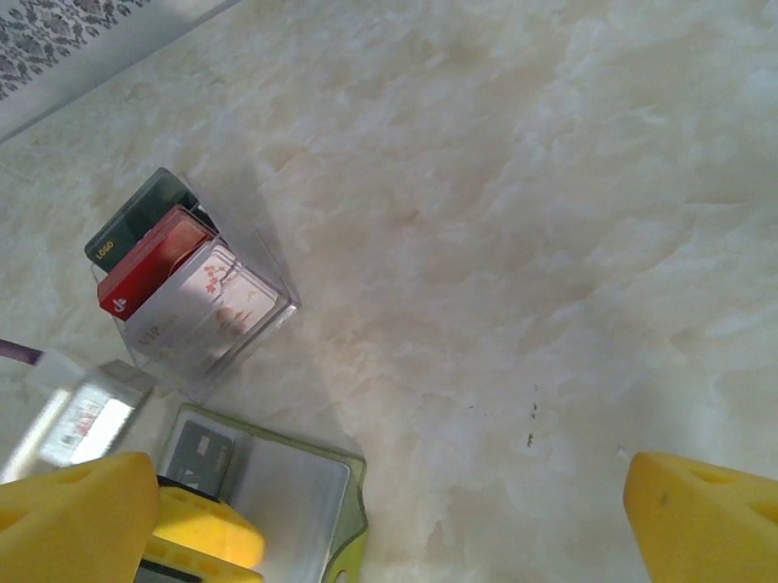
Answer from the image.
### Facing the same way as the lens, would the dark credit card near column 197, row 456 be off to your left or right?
left

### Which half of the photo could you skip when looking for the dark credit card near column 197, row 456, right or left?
right

